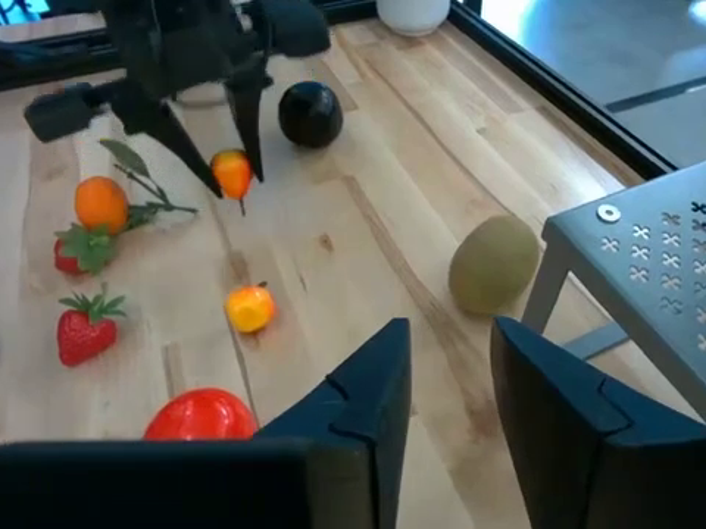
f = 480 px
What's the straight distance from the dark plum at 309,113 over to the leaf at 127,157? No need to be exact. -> ~15 cm.
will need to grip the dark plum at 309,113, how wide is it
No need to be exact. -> ~6 cm.
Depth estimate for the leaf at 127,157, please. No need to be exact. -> ~37 cm.
